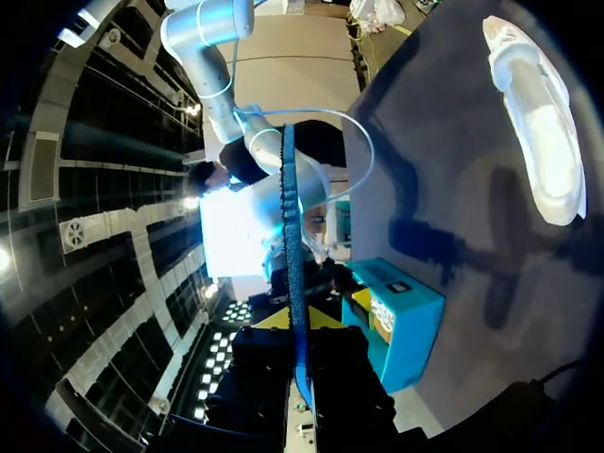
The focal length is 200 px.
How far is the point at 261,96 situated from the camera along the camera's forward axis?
177.0 cm

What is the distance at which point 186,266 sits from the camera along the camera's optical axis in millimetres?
5284

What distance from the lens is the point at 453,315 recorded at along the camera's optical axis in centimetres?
30.2

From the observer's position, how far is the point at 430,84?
0.900 feet

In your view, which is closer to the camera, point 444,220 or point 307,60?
point 444,220

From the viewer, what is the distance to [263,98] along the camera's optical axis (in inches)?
70.01

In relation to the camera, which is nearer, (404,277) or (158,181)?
(404,277)

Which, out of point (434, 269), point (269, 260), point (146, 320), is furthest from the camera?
point (146, 320)

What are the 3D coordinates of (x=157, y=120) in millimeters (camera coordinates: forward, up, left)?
(3398, 2720, 3517)

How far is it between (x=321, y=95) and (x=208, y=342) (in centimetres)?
724.6

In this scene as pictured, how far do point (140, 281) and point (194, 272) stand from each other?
241.0 cm

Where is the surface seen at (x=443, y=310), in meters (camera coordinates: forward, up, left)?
(0.339, -0.178, -0.321)

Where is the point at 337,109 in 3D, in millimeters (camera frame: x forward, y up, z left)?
(1871, 1323, -406)

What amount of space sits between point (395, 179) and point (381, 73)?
35.2cm

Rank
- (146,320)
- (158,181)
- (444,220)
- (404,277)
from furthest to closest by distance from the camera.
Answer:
(158,181)
(146,320)
(404,277)
(444,220)

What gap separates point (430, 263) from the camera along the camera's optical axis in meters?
0.40

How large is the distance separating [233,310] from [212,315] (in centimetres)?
83.2

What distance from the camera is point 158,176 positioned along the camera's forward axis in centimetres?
403.5

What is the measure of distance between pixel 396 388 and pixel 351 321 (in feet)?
1.07

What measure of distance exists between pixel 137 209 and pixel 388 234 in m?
4.84

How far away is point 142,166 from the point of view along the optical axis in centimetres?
345.1

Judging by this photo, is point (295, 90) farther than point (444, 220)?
Yes

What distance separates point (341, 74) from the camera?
1.76 m
